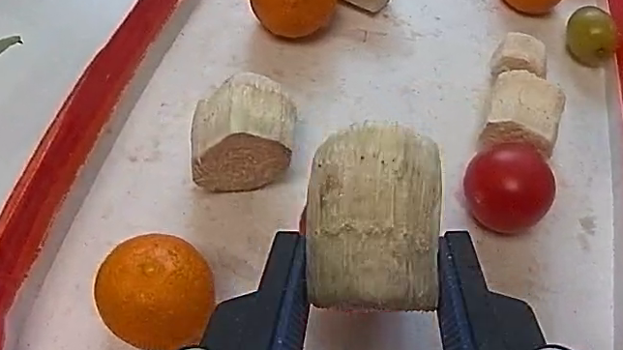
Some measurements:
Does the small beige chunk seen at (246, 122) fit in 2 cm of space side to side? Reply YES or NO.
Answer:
NO
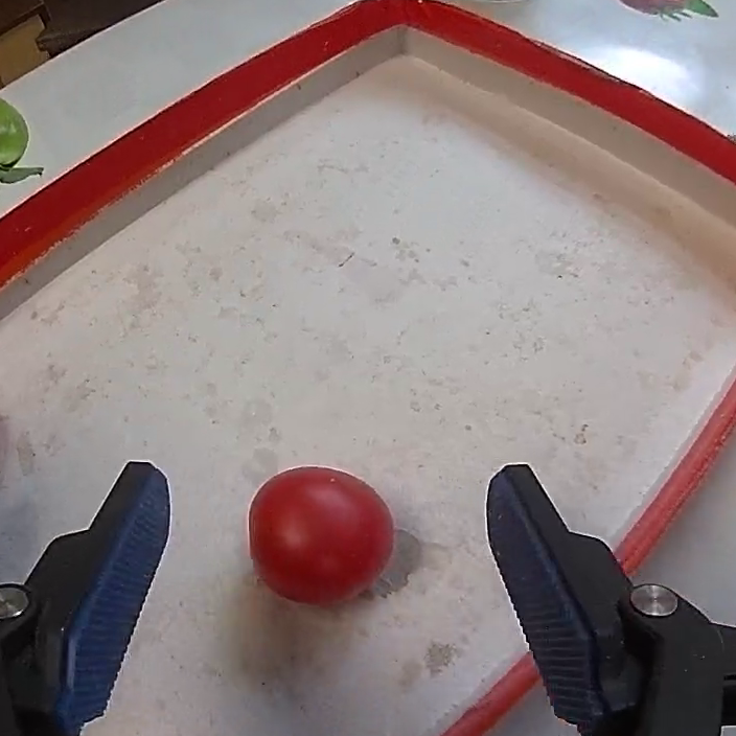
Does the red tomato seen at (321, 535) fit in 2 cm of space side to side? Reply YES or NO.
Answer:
NO
